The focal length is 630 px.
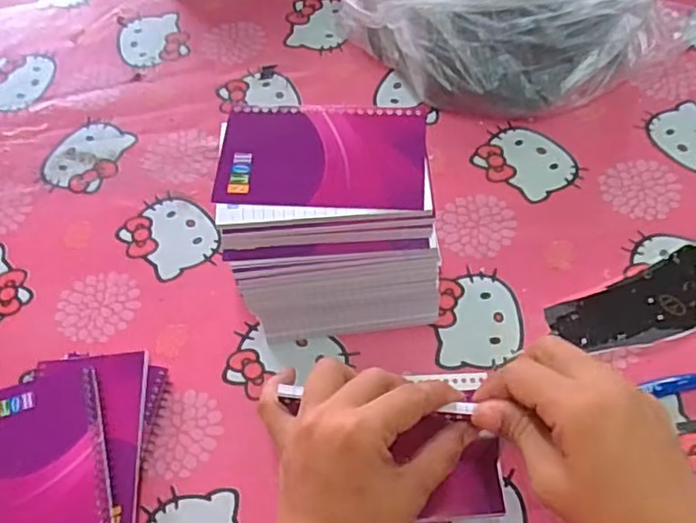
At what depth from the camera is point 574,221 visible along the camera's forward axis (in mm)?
527

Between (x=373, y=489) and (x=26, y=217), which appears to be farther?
(x=26, y=217)

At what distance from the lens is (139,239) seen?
1.779ft

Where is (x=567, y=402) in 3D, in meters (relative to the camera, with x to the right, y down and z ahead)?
(0.098, 0.063, 0.280)

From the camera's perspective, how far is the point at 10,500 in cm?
40.3

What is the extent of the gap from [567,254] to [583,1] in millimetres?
217

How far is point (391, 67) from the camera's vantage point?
2.058 ft

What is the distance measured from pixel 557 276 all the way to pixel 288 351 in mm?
222

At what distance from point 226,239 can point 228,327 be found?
0.398 feet

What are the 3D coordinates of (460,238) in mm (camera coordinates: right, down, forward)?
(94, -19, 524)

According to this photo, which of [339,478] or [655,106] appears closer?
[339,478]

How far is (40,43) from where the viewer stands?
674 mm

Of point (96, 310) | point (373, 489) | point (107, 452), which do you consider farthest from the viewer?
point (96, 310)

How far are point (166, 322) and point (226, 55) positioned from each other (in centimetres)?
30.4

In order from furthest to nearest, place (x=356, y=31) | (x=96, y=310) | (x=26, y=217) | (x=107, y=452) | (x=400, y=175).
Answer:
(x=356, y=31)
(x=26, y=217)
(x=96, y=310)
(x=107, y=452)
(x=400, y=175)

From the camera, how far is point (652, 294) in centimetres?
49.1

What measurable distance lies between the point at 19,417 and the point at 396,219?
29.7 centimetres

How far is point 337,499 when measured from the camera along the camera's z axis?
284mm

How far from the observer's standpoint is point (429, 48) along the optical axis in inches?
22.34

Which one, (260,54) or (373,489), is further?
(260,54)

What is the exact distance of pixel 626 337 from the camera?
1.541 ft

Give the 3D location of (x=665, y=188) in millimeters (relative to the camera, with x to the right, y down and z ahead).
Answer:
(272, -62, 539)

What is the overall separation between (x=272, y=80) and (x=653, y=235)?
0.381m
